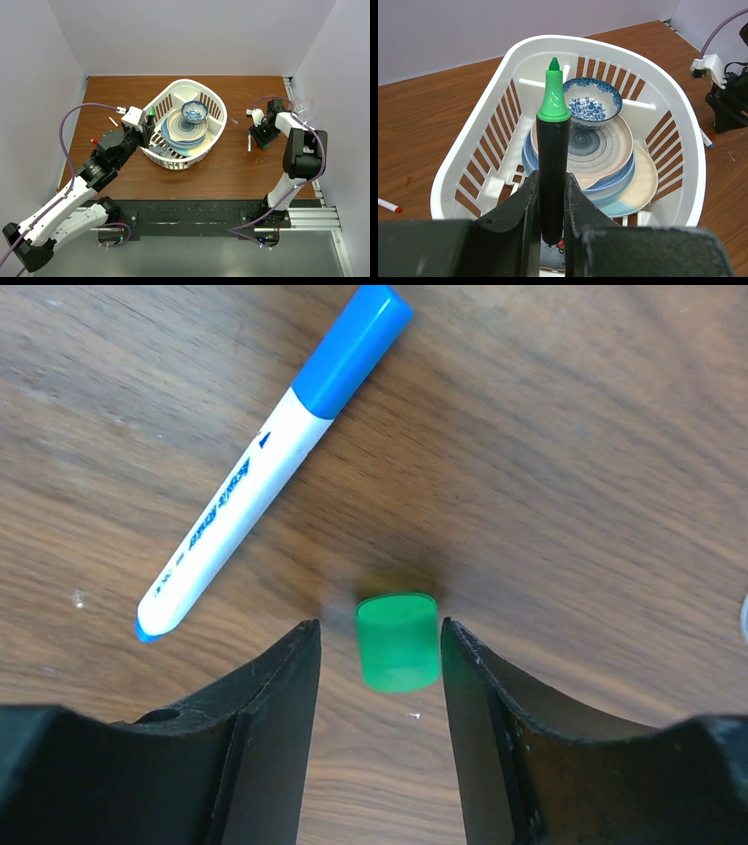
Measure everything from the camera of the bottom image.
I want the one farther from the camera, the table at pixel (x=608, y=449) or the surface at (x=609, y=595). the surface at (x=609, y=595)
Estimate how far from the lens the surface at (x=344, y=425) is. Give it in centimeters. ~11.8 cm
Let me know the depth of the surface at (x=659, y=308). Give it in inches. ~4.2 in
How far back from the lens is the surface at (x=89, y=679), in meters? ~0.168 m
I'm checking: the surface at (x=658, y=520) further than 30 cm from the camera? no
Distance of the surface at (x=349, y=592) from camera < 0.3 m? yes
